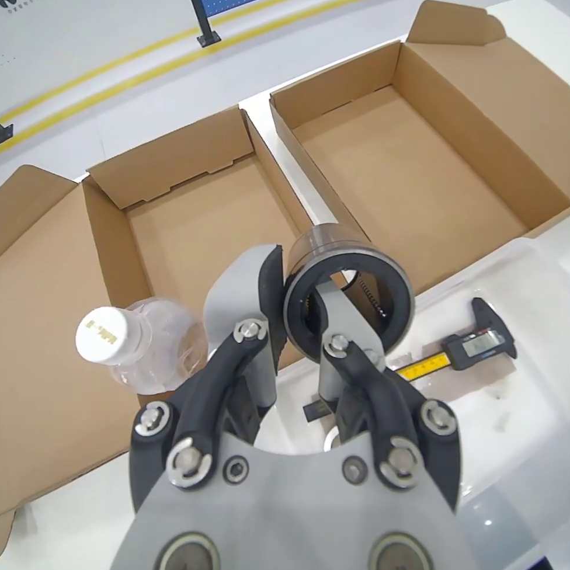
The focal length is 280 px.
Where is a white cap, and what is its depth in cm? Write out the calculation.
Pixel: (107, 337)
Opposite edges: (77, 328), (140, 343)
Span in the image = sqrt((140 - 77)**2 + (343 - 328)**2) = 65 px
True span ~ 3.3 cm
Distance from the camera = focal length * true span / span in the image = 280 * 3.3 / 65 = 14.2 cm
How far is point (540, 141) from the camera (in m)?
0.324
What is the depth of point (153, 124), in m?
1.591
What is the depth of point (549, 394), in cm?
28.3
